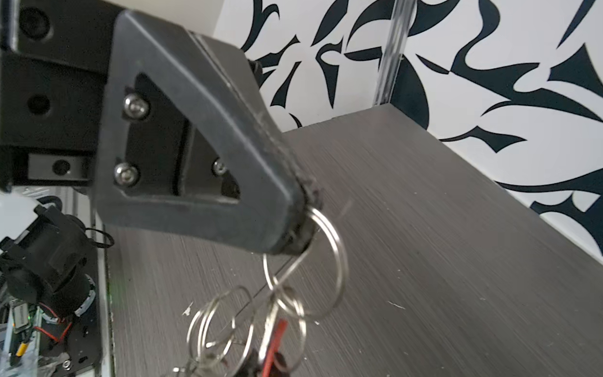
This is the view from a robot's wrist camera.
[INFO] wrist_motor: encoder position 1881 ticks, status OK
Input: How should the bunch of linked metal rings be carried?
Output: Grip one ring firmly, move slowly
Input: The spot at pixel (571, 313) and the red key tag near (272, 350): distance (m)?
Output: 0.57 metres
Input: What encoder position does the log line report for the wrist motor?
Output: 1881 ticks
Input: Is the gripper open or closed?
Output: Closed
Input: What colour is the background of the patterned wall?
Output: White
